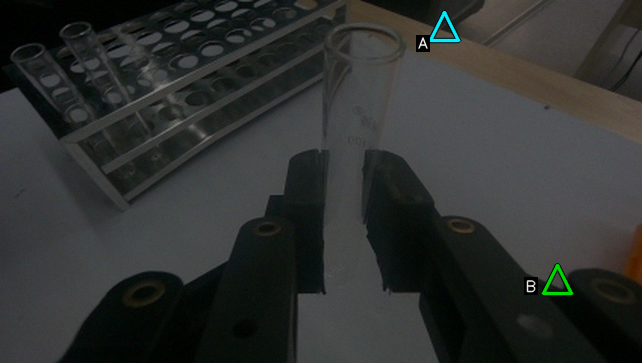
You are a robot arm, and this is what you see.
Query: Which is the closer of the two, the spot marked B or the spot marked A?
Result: The spot marked B
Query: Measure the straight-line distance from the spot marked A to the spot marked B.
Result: 168cm
